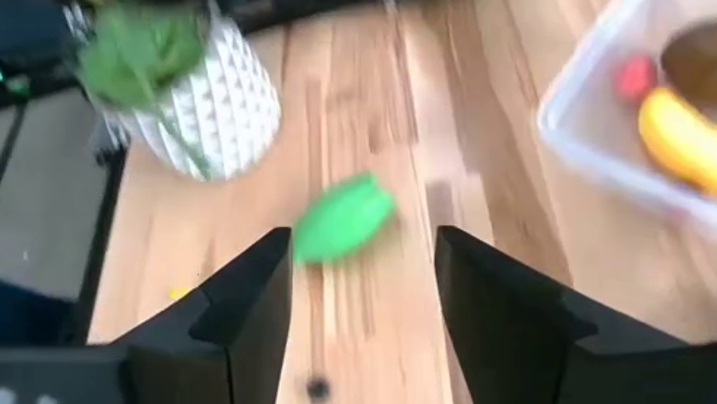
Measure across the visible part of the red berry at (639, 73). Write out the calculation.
Physical size ≈ 3.1 cm
Opposite edges: (619, 95), (650, 62)
Apparent size = √((650 − 619)² + (95 − 62)²) = 45 px
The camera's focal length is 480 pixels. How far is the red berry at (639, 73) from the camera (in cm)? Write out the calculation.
Distance from the camera = focal length × physical size / apparent size = 480 × 3.1 / 45 = 33.1 cm
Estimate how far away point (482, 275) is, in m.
0.079
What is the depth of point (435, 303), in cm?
33.5
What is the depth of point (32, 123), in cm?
215.4
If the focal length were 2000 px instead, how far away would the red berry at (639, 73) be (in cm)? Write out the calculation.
Distance from the camera = focal length × physical size / apparent size = 2000 × 3.1 / 45 = 137.8 cm
